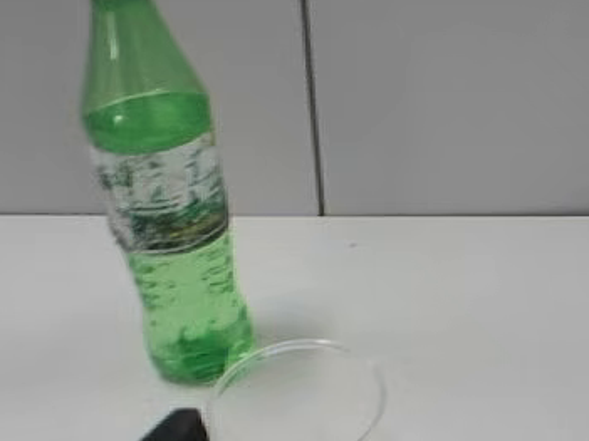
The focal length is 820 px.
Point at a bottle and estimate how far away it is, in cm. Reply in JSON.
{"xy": [148, 123], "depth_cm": 36.8}
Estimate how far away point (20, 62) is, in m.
0.54
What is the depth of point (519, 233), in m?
0.57
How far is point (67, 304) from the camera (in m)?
0.53
